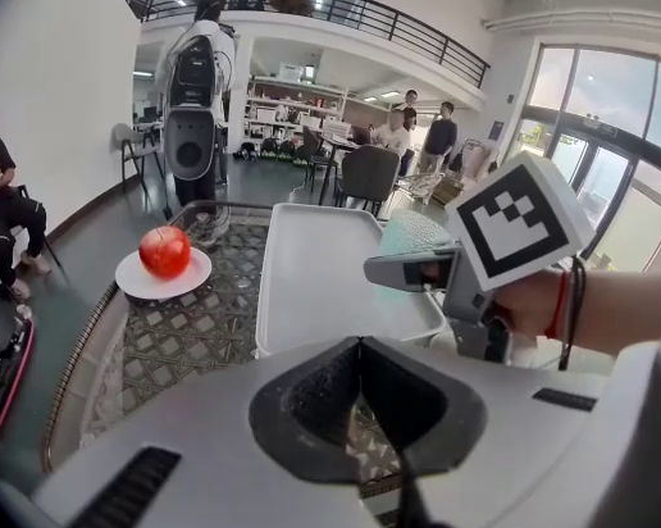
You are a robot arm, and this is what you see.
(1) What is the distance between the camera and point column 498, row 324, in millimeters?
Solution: Estimated at 110 millimeters.
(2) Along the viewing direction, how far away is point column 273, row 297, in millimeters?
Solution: Somewhere near 274 millimeters.
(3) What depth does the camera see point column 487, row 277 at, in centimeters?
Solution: It's 9.2 centimeters away.
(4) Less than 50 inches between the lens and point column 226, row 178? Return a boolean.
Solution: False
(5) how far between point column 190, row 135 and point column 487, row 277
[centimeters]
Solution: roughly 174.0 centimeters
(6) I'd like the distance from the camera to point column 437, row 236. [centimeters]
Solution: Its depth is about 19.3 centimeters.
